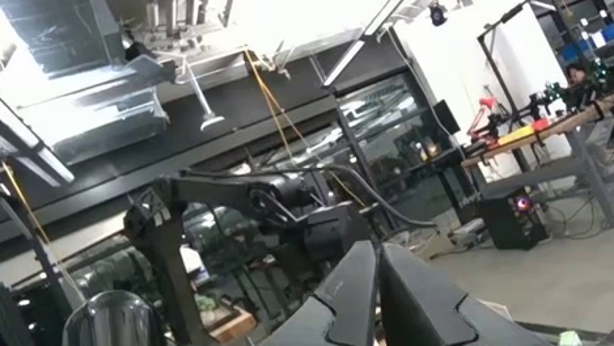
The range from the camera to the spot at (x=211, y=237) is 441.3 centimetres.
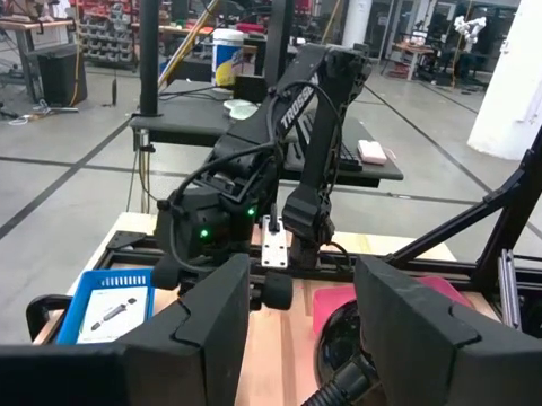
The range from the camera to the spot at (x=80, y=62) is 383.1 centimetres.
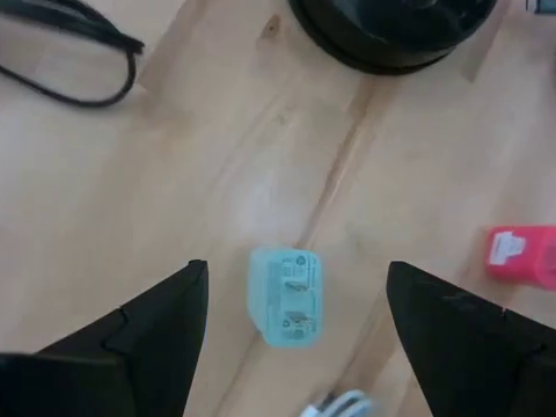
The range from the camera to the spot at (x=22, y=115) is 17.8 centimetres.
